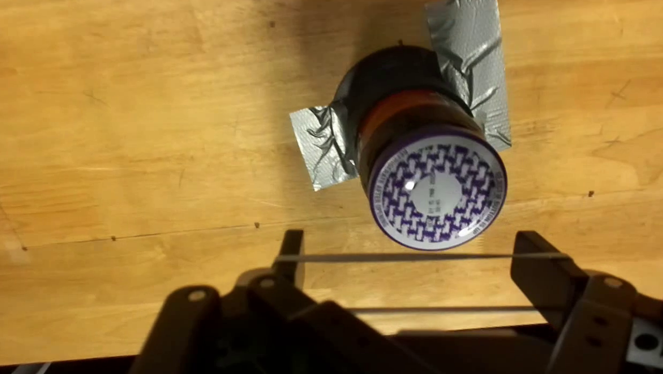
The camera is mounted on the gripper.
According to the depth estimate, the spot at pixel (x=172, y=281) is 390 mm from the camera.
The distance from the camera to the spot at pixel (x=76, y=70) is 298 mm.
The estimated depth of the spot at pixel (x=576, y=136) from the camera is 313 mm.
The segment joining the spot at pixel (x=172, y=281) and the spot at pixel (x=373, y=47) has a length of 289 mm.
